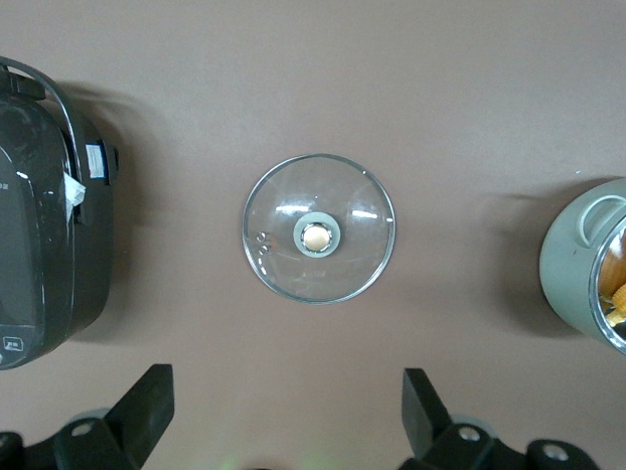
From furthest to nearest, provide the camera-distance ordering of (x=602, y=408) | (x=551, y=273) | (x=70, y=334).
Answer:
1. (x=602, y=408)
2. (x=551, y=273)
3. (x=70, y=334)

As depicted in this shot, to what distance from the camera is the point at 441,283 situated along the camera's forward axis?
0.63m

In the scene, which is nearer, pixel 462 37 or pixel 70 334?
pixel 70 334

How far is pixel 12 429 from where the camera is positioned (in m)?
0.70

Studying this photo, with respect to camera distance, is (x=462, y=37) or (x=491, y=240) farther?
(x=491, y=240)

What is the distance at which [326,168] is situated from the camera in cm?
60.8

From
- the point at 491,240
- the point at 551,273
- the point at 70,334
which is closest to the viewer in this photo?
the point at 70,334

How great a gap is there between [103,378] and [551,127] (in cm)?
84.6

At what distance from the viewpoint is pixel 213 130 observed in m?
0.60

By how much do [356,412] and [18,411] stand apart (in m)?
0.60

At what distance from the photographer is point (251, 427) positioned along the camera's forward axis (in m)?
0.68

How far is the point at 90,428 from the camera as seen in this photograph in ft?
0.34

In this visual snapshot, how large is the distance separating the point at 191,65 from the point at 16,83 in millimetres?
223

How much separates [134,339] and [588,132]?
803 millimetres

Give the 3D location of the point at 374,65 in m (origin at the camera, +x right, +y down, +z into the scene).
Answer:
(0.092, -0.252, 0.584)

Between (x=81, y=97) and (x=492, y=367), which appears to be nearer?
(x=81, y=97)

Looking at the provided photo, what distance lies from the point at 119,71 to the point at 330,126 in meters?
0.33

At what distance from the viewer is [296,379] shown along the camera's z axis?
667 millimetres

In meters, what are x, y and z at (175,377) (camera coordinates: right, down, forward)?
(-0.240, 0.249, 0.673)

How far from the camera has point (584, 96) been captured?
1.912ft

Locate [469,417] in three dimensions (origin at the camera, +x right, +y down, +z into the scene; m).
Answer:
(0.272, 0.317, 0.668)

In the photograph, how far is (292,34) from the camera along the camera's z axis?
580 millimetres

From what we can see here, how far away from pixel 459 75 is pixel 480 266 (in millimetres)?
296
